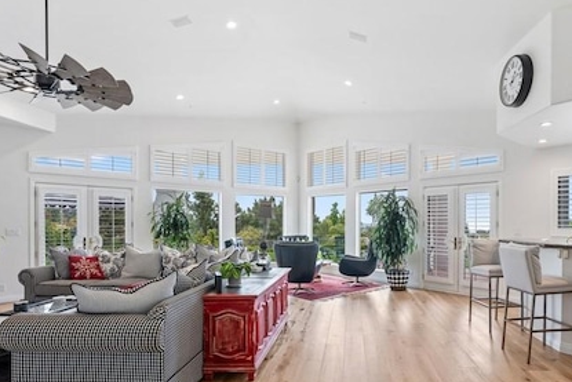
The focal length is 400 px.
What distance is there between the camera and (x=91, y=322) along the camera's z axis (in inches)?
104

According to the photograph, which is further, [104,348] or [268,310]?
[268,310]

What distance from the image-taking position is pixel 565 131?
461cm

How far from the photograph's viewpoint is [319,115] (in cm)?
897

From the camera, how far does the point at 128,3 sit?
4.25 m

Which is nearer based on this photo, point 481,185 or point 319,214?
point 481,185

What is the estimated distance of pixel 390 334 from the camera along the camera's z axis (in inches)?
168

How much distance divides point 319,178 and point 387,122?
2.17 meters

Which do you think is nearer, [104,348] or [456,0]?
[104,348]

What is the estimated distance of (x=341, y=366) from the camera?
3.37m

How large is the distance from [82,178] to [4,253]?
168 cm

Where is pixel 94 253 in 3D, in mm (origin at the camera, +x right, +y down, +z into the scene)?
(-2670, 920, 6122)

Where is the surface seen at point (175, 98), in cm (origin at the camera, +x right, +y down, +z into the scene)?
(-183, -155, 747)

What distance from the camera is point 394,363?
335 cm

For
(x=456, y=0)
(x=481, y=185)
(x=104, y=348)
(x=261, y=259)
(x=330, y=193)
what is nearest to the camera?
(x=104, y=348)

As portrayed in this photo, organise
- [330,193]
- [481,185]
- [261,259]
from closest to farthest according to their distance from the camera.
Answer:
1. [261,259]
2. [481,185]
3. [330,193]

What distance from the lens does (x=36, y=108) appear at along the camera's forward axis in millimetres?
7611

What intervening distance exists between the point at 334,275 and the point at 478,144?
4283 millimetres

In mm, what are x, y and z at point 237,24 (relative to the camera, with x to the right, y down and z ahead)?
(-477, -1782, 4659)

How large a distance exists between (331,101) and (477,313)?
458cm

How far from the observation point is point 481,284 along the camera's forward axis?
6310 millimetres

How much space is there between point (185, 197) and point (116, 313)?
5914 millimetres

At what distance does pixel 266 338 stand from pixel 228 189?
5.54 m
